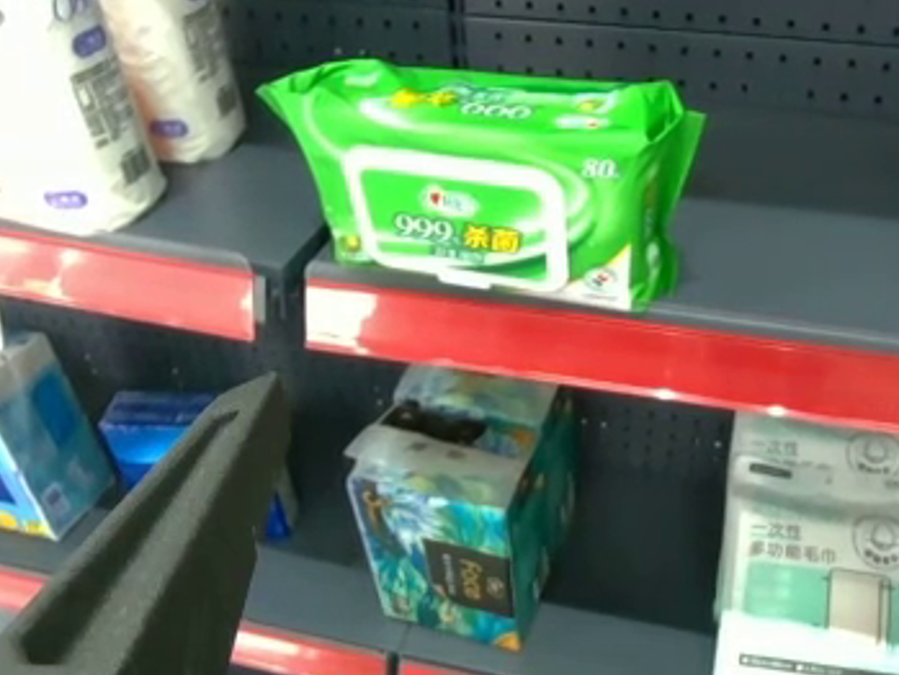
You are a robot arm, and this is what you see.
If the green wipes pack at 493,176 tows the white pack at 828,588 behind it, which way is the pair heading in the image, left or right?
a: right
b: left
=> b
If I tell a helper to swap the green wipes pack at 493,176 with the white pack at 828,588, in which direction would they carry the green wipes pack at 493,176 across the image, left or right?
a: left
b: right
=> b
